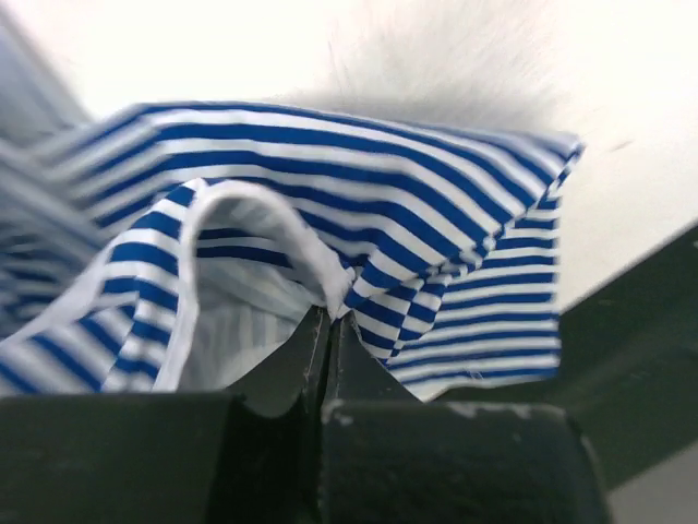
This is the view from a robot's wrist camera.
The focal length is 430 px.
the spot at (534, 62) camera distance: 0.17 meters
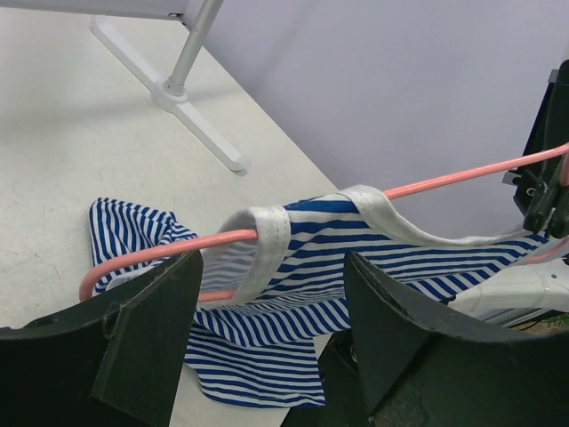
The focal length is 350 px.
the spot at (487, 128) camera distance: 0.66 meters
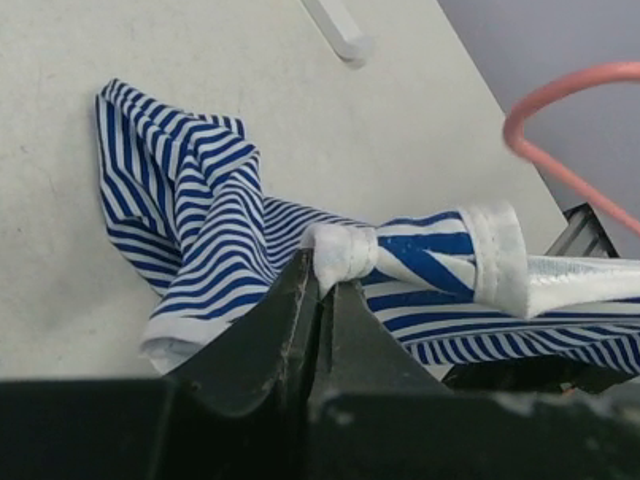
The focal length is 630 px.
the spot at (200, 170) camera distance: 0.40 meters
